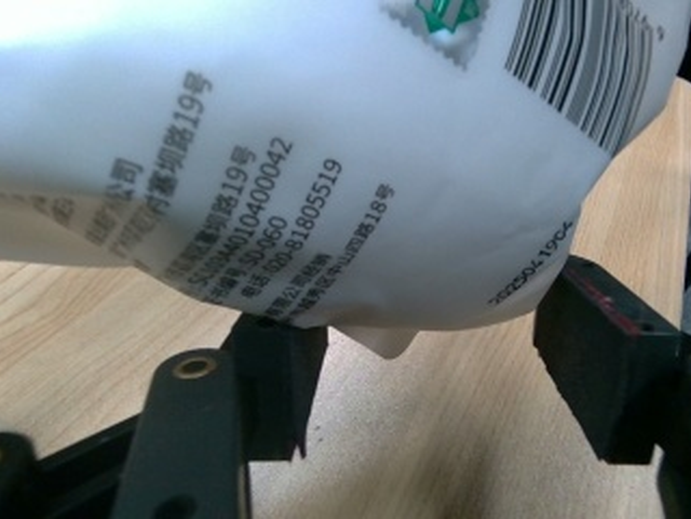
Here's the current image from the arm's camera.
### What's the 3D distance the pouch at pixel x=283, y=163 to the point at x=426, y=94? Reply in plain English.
Around 2.0 centimetres.

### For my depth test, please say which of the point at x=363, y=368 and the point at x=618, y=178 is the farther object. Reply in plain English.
The point at x=618, y=178 is farther.

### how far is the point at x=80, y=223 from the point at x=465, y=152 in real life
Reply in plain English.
Approximately 5.1 centimetres.

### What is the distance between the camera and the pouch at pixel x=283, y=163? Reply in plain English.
Looks like 5.7 centimetres.

